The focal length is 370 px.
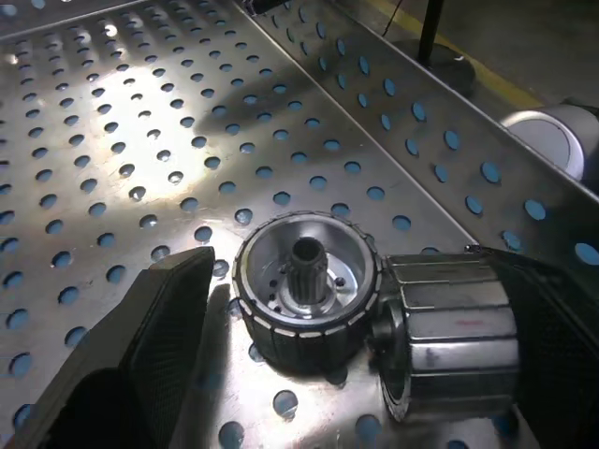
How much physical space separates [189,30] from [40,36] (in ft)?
0.293

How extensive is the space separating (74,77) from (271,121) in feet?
0.365

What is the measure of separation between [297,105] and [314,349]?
11.4cm

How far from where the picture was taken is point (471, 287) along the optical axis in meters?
0.078

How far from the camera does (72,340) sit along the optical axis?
105mm

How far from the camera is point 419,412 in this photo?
7.6cm

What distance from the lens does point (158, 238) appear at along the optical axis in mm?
125

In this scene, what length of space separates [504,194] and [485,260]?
3.9 centimetres

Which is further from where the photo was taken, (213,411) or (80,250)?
(80,250)

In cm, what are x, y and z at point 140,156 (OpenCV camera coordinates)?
(-6.4, -2.9, 14.9)

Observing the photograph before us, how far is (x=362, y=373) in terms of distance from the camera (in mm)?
96

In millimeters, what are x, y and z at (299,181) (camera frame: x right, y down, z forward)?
(1, -17, 137)

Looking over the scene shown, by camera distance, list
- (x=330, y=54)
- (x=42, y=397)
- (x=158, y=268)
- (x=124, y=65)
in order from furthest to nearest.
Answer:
(x=124, y=65) > (x=330, y=54) > (x=158, y=268) > (x=42, y=397)

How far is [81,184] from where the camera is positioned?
0.463ft

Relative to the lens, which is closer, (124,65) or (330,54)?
(330,54)

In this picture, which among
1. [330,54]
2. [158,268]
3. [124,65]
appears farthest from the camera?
[124,65]

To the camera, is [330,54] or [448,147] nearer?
[448,147]

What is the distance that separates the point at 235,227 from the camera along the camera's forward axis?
12.6 cm

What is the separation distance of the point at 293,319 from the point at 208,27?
187 millimetres

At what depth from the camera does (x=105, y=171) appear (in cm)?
14.5

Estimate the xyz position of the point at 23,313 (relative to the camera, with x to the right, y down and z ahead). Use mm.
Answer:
(-83, 26, 110)

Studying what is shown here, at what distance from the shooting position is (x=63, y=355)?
101 mm

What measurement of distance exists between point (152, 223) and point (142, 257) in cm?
1.5
